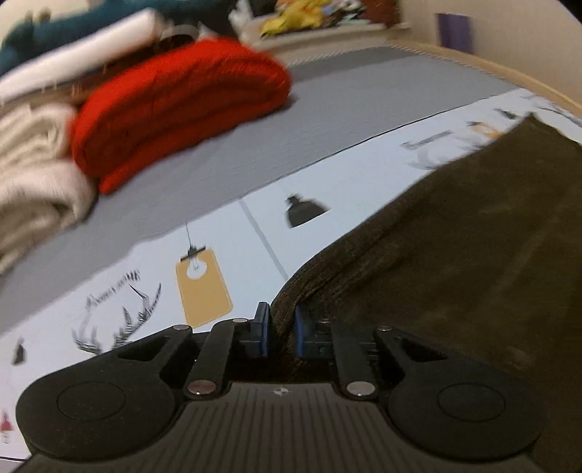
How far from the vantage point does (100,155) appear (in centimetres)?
53.2

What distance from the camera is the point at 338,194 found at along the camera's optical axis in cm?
37.9

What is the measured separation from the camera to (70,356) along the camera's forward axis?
28.2 centimetres

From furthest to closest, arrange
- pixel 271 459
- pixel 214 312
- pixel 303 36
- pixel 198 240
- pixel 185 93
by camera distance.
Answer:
pixel 303 36, pixel 185 93, pixel 198 240, pixel 214 312, pixel 271 459

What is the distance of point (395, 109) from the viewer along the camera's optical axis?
0.543m

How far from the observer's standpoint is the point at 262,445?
0.043 metres

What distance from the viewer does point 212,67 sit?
1.674 ft

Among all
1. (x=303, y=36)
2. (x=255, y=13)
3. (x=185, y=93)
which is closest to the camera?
(x=185, y=93)

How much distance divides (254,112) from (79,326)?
622mm

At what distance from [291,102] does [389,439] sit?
0.804m

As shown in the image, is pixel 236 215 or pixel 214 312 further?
pixel 236 215

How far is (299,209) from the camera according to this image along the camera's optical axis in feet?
1.239

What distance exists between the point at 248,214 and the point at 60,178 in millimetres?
513

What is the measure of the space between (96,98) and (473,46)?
1741 millimetres

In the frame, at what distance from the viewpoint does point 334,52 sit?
1.090 m

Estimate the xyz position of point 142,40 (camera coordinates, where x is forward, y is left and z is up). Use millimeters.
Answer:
(479, 360, 518)

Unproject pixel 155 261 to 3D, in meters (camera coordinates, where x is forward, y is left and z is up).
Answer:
(0.376, 0.192, -0.027)

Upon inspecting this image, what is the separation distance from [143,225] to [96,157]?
0.911 ft

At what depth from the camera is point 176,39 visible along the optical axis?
54.5cm

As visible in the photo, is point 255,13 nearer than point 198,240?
No

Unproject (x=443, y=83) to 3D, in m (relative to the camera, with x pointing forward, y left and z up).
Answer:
(0.622, -0.495, 0.491)

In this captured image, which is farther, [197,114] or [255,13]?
[255,13]

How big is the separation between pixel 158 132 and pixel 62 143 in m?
0.270
